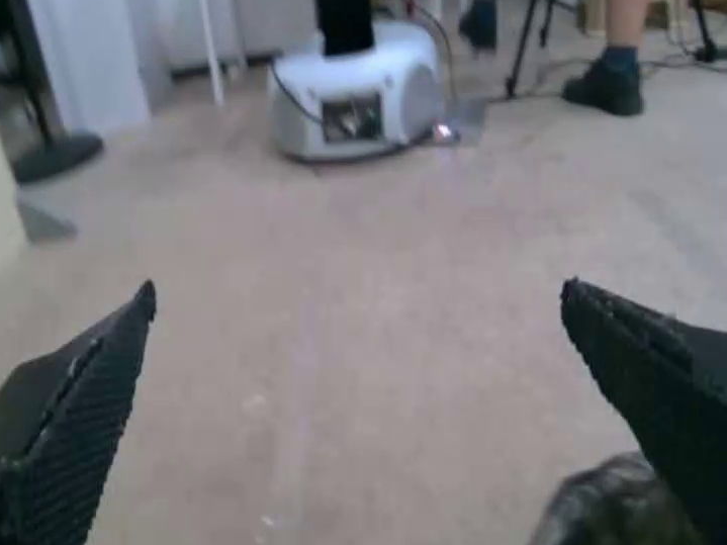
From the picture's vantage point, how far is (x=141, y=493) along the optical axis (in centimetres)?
66.3

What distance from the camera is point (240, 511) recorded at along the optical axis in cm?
63.5

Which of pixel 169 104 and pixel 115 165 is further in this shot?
pixel 169 104

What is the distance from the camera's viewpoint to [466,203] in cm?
120.0

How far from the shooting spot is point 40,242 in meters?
1.301

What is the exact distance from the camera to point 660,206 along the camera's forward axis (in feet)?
3.621

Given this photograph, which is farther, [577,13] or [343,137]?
[577,13]

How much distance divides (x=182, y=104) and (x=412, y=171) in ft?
4.239

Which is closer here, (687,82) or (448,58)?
(687,82)

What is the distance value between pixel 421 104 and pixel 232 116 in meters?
0.853

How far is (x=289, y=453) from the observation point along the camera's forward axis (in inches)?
27.61

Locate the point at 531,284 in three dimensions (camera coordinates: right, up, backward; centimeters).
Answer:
(30.4, -1.7, -94.4)

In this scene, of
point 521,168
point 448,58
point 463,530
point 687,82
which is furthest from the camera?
point 448,58

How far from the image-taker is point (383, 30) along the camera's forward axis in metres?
1.534

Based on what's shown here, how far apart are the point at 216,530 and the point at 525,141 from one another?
45.74 inches

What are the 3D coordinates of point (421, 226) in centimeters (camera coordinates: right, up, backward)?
(12.6, 7.6, -114.1)

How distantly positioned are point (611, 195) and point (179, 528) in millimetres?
1020

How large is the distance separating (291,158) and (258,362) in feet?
2.592

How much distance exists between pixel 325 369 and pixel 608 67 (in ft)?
3.881

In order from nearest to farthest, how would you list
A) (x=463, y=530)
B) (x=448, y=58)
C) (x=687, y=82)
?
(x=463, y=530) → (x=687, y=82) → (x=448, y=58)

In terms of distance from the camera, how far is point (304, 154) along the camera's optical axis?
145.0 centimetres

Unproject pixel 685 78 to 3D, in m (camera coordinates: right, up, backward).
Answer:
(0.996, 0.453, -1.652)

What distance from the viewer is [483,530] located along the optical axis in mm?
600
